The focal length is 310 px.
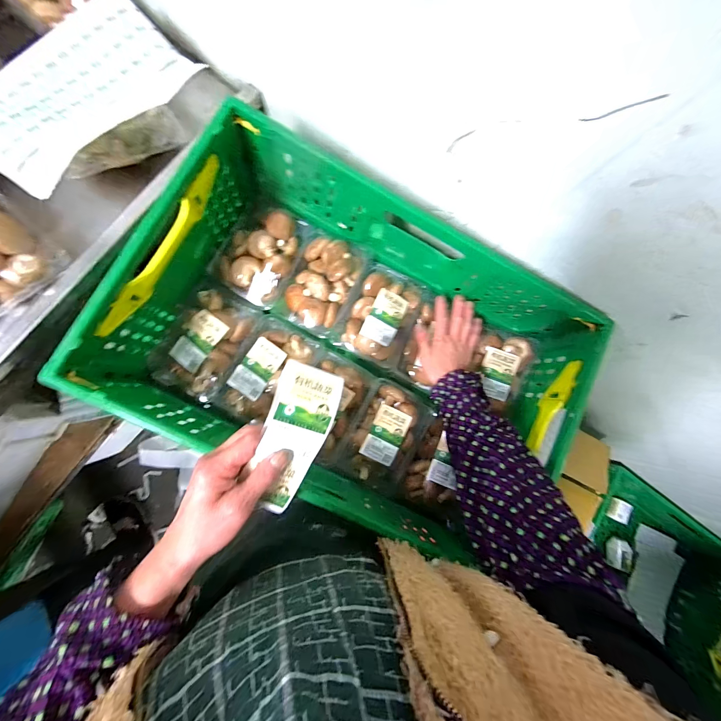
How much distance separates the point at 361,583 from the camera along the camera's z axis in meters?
0.25

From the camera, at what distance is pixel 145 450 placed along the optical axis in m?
1.09

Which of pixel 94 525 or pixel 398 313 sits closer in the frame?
pixel 398 313

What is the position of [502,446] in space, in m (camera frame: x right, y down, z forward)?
(0.177, 0.107, 0.390)

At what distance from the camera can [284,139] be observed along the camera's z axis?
1.345 feet

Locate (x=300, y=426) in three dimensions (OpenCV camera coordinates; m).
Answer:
(-0.057, 0.063, 0.299)

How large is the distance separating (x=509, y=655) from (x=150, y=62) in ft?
2.42

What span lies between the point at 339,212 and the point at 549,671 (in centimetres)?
55.4

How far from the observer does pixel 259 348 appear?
0.50m

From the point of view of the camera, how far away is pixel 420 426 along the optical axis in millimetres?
560

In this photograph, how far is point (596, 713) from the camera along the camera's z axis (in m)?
0.15

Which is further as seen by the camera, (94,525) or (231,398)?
(94,525)

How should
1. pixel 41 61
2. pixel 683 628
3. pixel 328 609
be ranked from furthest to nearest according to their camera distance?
pixel 683 628, pixel 41 61, pixel 328 609

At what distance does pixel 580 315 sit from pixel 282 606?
0.50 metres

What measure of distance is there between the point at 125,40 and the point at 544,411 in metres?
0.78

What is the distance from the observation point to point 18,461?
62.2cm

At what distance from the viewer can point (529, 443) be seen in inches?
18.69

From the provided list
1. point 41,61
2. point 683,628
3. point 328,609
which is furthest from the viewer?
point 683,628

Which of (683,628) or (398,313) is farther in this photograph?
(683,628)

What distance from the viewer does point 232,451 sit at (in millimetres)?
277

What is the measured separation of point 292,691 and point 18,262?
53.3cm

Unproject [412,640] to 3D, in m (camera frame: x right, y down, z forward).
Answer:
(0.032, 0.172, 0.194)

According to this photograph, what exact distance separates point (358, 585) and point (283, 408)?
0.515 ft
